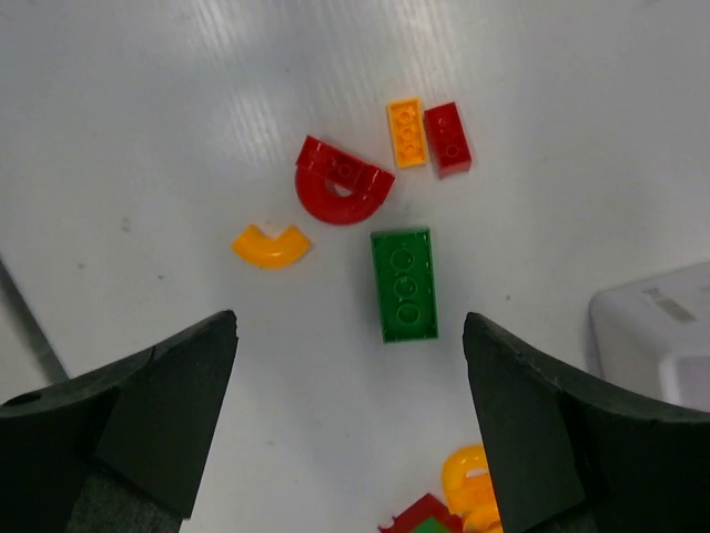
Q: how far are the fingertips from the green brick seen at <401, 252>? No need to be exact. Approx. 9 centimetres
